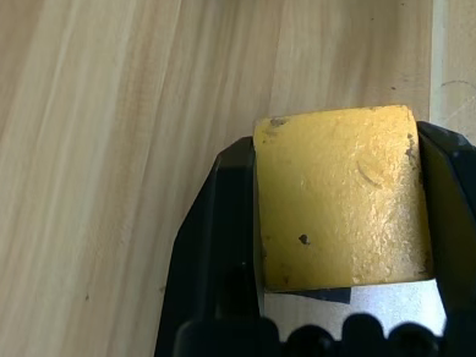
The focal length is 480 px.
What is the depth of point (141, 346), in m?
0.220
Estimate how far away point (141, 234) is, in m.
0.235
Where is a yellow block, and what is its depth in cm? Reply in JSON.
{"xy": [340, 192], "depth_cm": 11.8}
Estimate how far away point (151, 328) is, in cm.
22.3
